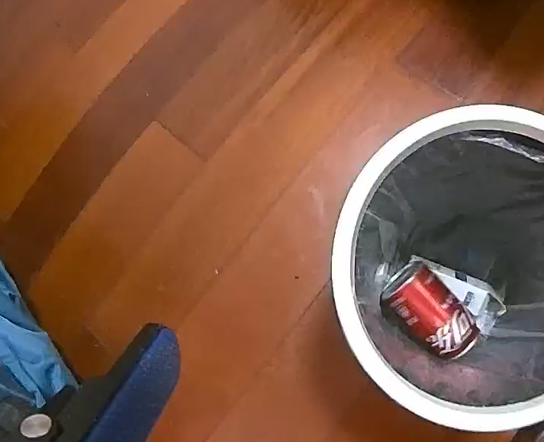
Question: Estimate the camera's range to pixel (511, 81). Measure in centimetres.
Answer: 61.3 centimetres

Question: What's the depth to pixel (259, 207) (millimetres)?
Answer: 648 millimetres

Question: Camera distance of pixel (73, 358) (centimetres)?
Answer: 65.5 centimetres

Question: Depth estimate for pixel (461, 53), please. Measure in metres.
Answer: 0.638 metres

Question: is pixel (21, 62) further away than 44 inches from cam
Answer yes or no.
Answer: no

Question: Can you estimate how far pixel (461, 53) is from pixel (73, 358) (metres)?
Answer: 0.755 metres

